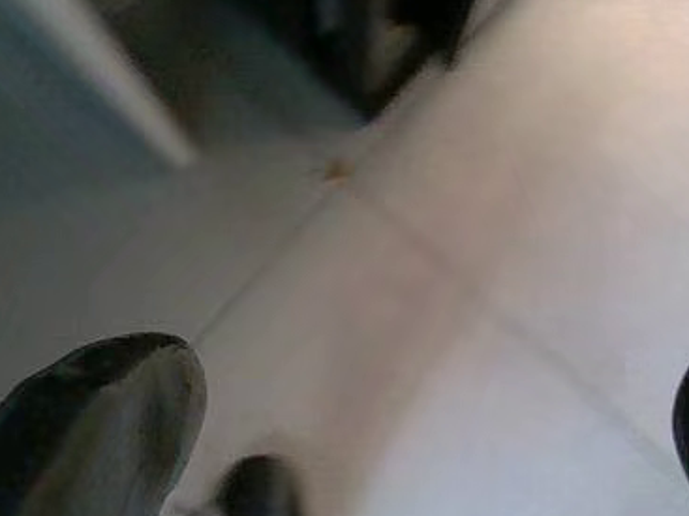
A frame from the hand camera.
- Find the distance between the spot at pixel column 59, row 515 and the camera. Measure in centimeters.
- about 6.4 centimeters
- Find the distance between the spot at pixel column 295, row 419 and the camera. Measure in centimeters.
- about 62.7 centimeters
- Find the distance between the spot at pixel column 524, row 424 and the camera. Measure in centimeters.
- about 63.7 centimeters
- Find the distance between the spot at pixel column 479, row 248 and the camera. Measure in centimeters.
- about 66.5 centimeters
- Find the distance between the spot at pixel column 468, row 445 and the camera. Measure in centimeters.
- about 63.3 centimeters
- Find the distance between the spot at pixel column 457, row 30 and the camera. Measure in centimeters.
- about 63.2 centimeters
